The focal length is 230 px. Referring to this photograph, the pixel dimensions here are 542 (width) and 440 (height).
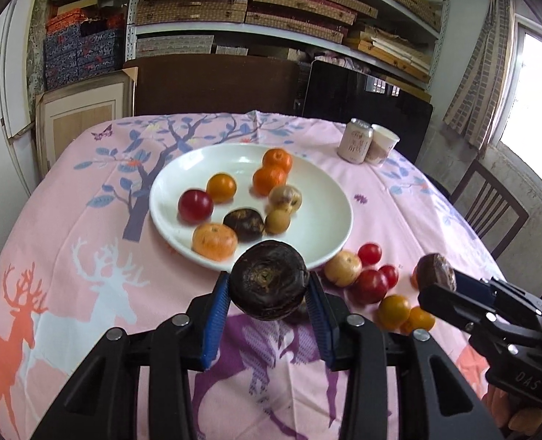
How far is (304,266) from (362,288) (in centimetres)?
12.9

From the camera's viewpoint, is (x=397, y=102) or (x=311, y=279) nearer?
(x=311, y=279)

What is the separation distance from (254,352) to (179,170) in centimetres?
25.2

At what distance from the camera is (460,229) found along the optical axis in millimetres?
358

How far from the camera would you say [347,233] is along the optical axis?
0.244 metres

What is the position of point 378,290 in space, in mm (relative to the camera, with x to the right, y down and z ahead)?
(110, 71, 205)

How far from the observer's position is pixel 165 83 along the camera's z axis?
2.822 feet

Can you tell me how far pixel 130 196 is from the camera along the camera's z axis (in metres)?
0.275

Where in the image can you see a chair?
[487,208]

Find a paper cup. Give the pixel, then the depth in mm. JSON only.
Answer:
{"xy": [382, 149], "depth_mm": 453}

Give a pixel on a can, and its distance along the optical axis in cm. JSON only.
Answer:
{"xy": [355, 145], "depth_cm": 44.7}

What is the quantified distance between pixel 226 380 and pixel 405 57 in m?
1.654

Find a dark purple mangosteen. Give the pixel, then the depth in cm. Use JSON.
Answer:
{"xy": [268, 286], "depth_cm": 10.7}

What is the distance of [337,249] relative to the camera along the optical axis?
22.4cm

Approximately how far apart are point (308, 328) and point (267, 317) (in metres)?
0.114

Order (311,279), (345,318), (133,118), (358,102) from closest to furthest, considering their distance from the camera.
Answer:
1. (345,318)
2. (311,279)
3. (133,118)
4. (358,102)

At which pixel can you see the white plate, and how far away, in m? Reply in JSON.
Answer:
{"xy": [322, 222], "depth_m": 0.291}

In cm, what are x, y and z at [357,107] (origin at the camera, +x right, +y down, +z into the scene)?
(47.8, -62.1, 108.1)

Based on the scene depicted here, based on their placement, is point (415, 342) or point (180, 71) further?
point (180, 71)

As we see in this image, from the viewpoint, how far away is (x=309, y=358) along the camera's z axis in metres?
0.173

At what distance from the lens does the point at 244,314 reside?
196 mm

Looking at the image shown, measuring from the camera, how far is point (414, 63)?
981mm
